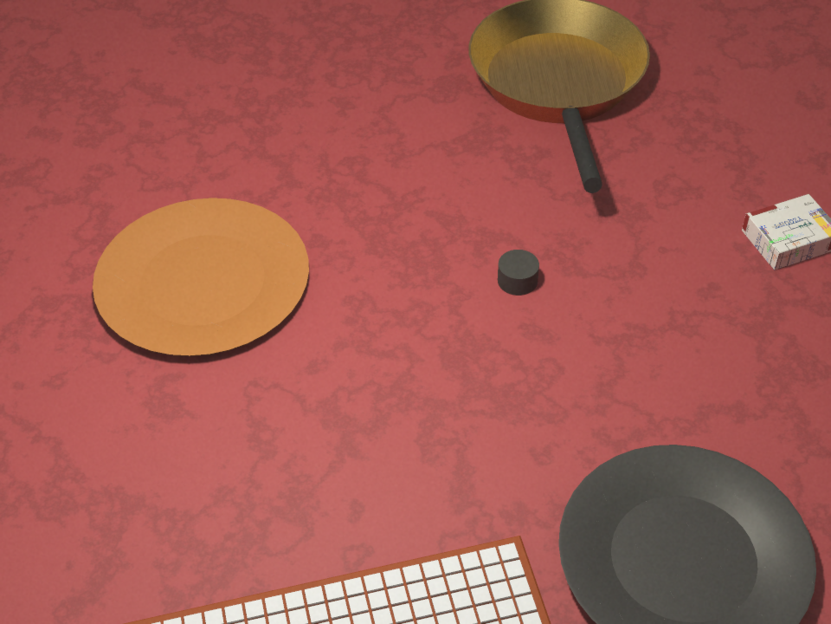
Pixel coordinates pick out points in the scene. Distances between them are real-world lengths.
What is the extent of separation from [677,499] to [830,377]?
24.5 centimetres

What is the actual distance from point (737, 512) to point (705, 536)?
0.043 m

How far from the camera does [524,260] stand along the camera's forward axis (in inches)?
58.17

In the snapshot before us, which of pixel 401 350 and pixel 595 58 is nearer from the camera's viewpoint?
pixel 401 350

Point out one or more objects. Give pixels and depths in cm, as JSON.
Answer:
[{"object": "box", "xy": [789, 231], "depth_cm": 150.0}, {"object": "cap", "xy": [518, 272], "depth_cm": 146.5}]

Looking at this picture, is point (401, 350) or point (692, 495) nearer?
point (692, 495)

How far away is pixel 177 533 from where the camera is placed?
1275 millimetres

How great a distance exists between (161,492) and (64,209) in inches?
17.74

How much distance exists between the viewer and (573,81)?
5.676 ft

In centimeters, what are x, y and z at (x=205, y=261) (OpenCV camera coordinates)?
(-24.8, -6.0, 151.7)

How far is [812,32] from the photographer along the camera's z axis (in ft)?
5.906

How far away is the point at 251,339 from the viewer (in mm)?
1421

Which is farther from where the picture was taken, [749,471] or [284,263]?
[284,263]

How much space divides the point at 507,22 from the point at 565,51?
9.0 cm

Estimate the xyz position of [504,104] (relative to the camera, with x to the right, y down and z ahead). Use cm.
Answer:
(11.7, -27.2, 169.0)

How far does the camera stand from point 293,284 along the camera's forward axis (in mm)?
1478

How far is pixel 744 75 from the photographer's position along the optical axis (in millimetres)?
1739

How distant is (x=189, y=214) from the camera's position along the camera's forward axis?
155.8 cm
